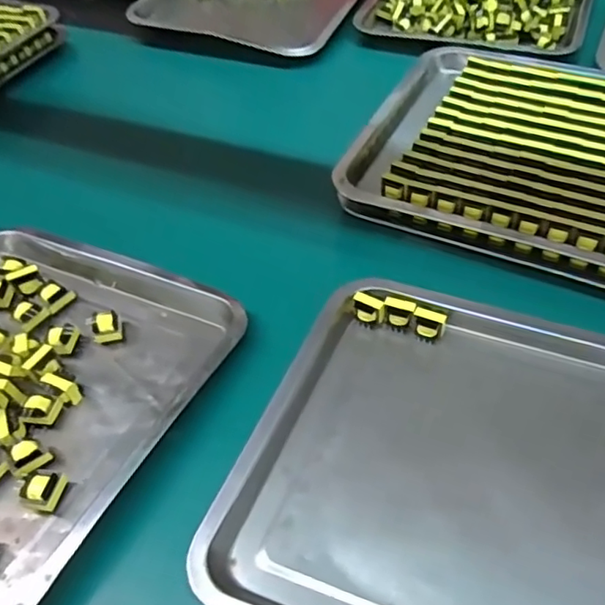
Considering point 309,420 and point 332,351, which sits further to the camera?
point 332,351

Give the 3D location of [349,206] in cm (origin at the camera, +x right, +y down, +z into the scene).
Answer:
(4.8, -9.0, 56.4)

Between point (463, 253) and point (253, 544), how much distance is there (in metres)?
0.351

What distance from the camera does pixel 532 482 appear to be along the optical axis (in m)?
0.355

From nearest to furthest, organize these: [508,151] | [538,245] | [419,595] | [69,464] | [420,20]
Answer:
[419,595]
[69,464]
[538,245]
[508,151]
[420,20]

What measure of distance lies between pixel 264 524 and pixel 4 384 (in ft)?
0.715

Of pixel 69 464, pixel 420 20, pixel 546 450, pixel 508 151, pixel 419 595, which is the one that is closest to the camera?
pixel 419 595

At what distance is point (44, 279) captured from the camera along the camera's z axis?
1.707 ft

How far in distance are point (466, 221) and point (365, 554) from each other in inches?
11.65

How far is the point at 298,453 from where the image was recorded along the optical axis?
0.392 m

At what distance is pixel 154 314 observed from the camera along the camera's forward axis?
510mm

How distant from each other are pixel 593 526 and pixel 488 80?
47.0 cm

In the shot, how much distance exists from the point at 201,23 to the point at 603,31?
0.551 m

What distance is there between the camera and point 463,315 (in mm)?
460

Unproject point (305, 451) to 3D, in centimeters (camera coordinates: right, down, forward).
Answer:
(0.3, 10.5, 39.1)

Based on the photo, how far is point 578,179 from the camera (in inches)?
19.57

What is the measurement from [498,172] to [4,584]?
1.604 ft

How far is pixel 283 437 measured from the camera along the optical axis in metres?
0.400

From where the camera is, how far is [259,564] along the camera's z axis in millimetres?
344

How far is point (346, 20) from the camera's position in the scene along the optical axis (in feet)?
2.632

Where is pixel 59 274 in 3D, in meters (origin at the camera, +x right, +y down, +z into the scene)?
(-0.203, -0.020, 0.524)

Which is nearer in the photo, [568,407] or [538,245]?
[568,407]

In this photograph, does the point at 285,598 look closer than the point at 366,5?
Yes
